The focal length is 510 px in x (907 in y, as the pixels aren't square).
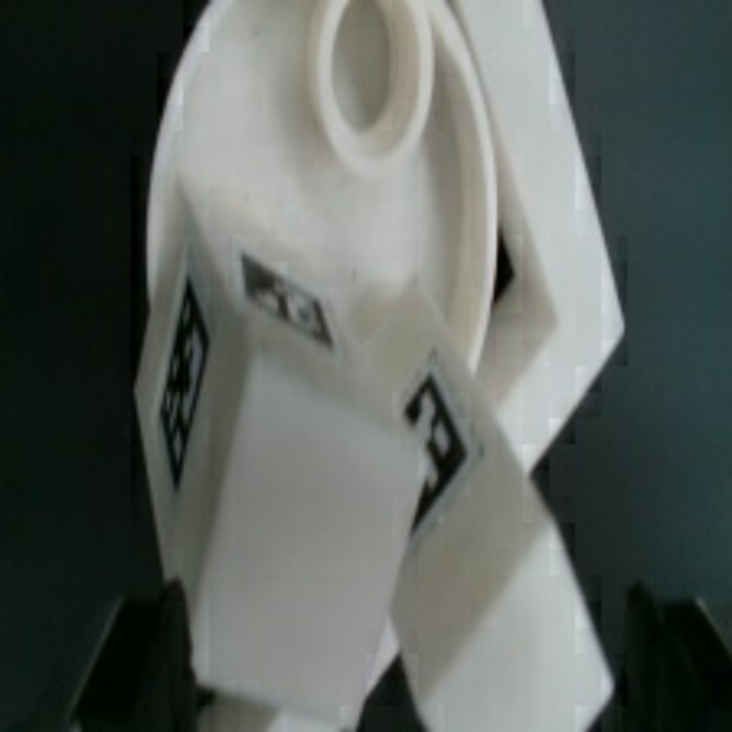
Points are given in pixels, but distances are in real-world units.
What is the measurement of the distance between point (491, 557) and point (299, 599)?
0.137ft

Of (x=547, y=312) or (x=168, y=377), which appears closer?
(x=168, y=377)

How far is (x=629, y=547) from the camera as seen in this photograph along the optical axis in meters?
0.244

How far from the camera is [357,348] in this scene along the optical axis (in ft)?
0.405

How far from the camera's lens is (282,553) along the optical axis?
91mm

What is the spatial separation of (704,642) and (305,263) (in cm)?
12.0

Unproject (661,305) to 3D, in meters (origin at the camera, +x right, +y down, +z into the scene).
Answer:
(0.122, -0.013, 0.218)

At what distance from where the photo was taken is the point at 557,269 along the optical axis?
0.167 metres

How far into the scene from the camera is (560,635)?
4.41 inches

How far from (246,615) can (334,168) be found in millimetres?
92

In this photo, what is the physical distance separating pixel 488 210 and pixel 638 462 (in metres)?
0.127

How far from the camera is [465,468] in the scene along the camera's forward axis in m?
0.121

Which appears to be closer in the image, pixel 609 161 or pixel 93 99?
pixel 93 99

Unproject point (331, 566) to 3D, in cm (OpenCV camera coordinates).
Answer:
(-0.7, 2.1, 9.4)

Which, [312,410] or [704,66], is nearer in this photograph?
[312,410]

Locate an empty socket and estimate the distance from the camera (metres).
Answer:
(377, 83), 0.162 metres

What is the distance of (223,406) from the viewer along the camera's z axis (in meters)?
0.090

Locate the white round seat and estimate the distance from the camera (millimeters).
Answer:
[491,197], 154 millimeters

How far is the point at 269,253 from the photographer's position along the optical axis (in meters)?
0.131
